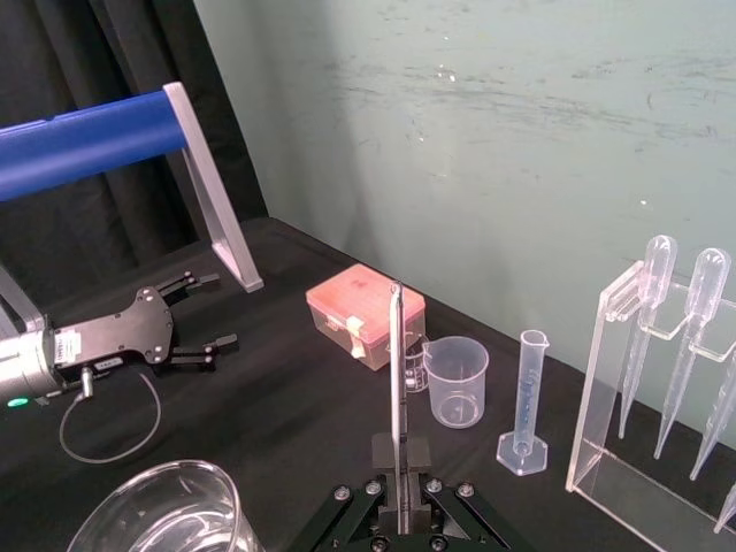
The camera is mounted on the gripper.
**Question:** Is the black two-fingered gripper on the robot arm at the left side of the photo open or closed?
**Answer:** It is open, with its two fingers spread apart.

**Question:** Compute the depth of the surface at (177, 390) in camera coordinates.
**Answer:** about 50.6 cm

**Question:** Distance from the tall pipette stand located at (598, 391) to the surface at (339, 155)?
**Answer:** about 90.2 cm

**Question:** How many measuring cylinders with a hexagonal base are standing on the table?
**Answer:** There is one.

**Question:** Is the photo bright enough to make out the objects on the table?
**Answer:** Yes, the lighting is bright enough to see the objects clearly.

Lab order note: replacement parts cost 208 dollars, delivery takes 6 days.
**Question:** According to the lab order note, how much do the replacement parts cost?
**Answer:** The replacement parts cost 208 dollars.

